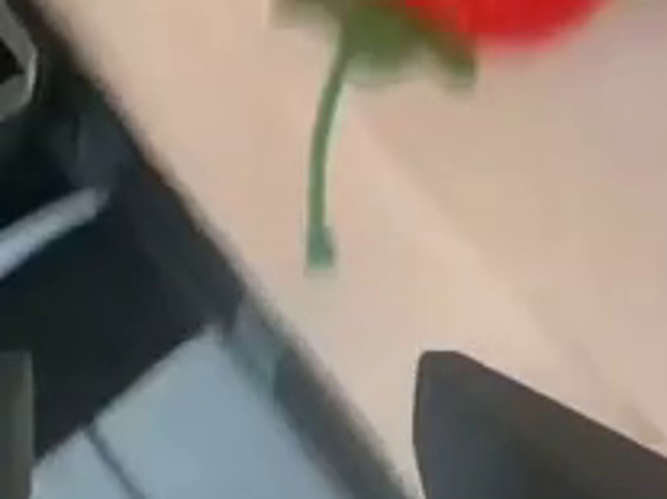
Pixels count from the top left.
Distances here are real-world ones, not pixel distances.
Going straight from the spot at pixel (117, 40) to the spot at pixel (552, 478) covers 14 centimeters.
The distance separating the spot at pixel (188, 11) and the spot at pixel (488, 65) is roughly 6 centimeters.
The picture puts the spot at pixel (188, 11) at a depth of 18 centimeters.
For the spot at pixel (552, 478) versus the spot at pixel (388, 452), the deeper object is the spot at pixel (388, 452).
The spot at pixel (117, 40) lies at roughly 20 centimeters from the camera.
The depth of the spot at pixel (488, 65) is 15 centimeters.
